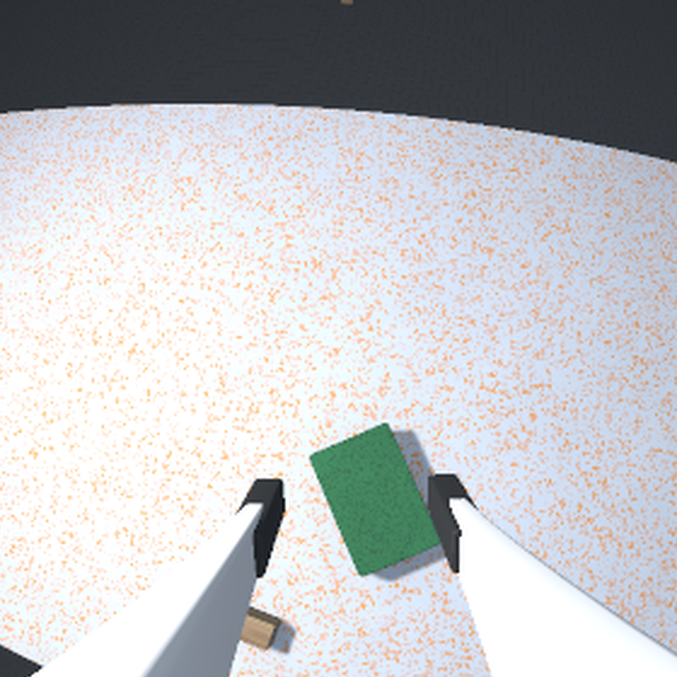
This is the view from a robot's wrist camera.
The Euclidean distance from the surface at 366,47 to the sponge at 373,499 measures 161 centimeters.
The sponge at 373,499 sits 39 centimeters from the camera.
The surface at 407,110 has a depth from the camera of 149 centimeters.
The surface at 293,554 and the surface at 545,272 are 33 centimeters apart.
